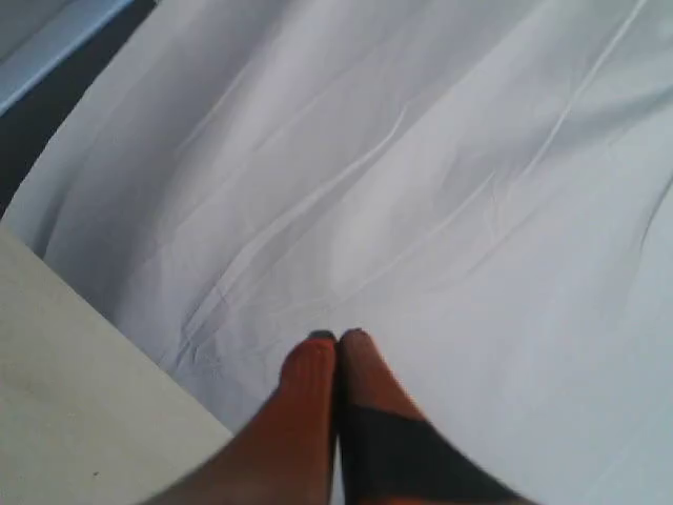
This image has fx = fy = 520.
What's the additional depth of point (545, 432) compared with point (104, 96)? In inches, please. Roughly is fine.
5 inches
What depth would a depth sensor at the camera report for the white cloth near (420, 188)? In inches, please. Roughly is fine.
31 inches
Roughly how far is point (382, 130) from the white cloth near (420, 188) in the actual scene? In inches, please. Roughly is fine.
4 inches
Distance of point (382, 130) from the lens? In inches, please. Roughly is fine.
30 inches
